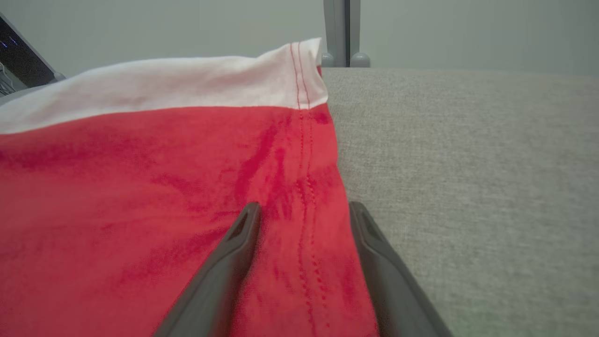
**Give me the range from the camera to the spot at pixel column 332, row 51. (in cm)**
47.8 cm

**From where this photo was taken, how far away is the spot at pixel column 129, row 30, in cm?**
59.8 cm

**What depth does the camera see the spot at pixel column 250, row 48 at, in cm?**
53.7 cm

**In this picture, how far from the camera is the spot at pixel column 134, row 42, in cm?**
62.6 cm

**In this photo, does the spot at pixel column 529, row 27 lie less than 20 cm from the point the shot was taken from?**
no

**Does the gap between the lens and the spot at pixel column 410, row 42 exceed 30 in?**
no

